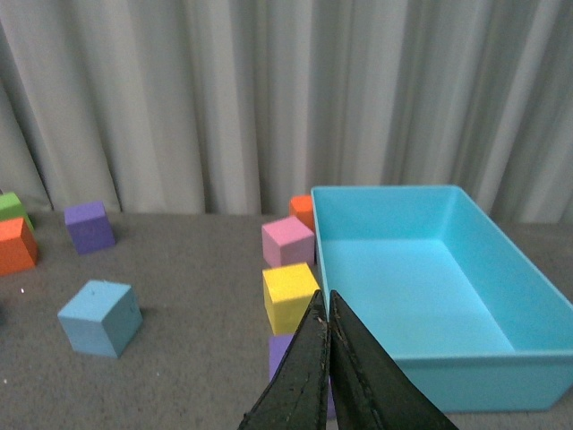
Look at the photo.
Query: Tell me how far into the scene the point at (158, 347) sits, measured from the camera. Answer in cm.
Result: 43.0
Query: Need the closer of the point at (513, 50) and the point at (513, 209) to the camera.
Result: point at (513, 50)
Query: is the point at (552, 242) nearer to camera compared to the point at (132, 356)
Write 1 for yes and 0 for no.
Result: 0
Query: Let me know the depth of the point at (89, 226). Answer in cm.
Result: 57.7
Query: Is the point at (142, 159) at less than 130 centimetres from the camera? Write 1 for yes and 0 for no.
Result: 1
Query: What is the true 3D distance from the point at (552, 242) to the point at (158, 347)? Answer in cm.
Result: 66.6
